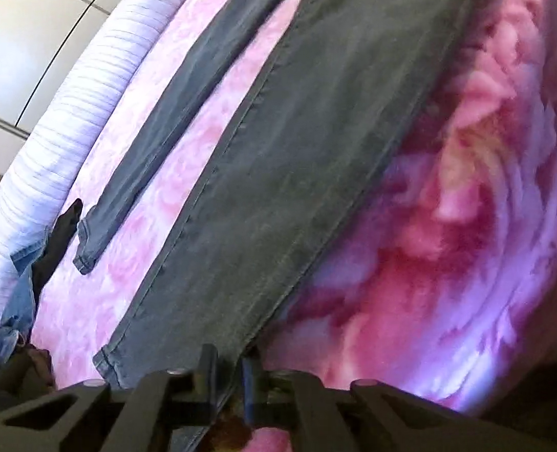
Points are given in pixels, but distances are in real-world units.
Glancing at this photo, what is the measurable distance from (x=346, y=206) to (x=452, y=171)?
4.8 centimetres

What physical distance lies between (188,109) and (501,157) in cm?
31.0

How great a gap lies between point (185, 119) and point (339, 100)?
0.707ft

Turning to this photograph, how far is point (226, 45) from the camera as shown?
384 mm

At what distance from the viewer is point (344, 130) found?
0.184 metres

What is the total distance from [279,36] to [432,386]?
11.68 inches

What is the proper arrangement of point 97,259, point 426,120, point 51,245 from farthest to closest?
1. point 51,245
2. point 97,259
3. point 426,120

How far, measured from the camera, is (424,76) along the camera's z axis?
0.159 metres

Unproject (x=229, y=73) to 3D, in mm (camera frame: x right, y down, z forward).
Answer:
(-44, -152, 351)

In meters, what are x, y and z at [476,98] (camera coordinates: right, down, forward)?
(0.089, -0.058, 0.146)

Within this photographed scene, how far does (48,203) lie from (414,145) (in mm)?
754

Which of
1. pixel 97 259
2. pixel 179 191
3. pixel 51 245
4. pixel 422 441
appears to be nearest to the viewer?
pixel 422 441

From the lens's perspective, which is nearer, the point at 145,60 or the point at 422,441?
the point at 422,441

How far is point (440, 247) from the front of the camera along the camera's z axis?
0.135m

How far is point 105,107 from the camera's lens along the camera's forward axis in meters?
0.700

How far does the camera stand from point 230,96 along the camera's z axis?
32.4 centimetres

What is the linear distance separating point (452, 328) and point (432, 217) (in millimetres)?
43

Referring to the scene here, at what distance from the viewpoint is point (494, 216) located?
5.20 inches

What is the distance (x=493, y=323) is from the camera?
126mm

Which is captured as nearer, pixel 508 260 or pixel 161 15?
pixel 508 260

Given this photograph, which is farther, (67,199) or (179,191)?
(67,199)

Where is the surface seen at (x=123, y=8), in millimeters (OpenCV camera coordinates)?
(-331, -508, 707)

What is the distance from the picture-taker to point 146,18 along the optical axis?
0.696 m
